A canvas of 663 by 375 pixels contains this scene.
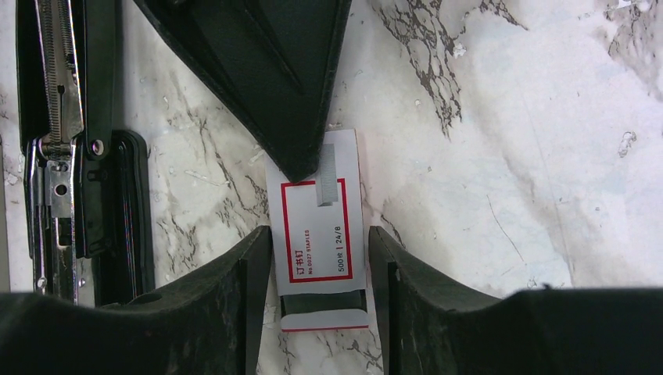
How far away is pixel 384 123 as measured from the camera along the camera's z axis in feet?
0.494

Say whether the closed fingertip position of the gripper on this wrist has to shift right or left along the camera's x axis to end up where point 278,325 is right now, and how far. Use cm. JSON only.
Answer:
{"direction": "left", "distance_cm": 2.0}

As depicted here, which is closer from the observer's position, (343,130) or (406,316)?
(406,316)

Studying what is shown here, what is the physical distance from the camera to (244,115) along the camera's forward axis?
121mm

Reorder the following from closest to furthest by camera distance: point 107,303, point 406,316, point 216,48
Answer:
point 406,316 → point 216,48 → point 107,303

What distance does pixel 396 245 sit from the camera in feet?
0.383

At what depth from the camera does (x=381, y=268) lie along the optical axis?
126mm

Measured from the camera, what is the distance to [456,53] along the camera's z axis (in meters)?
0.149

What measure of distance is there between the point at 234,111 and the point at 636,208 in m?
0.182

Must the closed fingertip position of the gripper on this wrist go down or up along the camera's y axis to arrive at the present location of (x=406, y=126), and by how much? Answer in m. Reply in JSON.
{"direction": "up", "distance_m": 0.047}

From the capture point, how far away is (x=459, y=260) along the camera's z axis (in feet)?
0.511

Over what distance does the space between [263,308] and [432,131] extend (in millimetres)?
104

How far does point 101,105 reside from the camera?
0.130 meters

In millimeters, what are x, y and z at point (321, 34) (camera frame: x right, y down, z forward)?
(-4, -51, 112)

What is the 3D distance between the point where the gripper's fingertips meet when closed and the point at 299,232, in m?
0.010

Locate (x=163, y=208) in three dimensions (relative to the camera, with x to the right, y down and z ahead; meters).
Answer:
(-0.077, 0.008, 0.152)

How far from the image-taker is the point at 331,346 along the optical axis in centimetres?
15.8

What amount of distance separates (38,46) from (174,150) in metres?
0.058

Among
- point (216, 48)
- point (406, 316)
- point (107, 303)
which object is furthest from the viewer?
point (107, 303)

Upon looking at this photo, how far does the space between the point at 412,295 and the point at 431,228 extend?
0.082 metres

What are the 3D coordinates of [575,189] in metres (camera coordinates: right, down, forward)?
(0.111, 0.000, 0.154)

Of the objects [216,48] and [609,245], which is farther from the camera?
[609,245]

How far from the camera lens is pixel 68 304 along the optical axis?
0.137ft

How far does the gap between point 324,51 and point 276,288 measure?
0.104 meters

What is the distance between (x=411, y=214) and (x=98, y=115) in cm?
13.4

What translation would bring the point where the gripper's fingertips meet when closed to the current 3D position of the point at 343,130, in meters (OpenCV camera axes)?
(0.010, -0.045, 0.001)
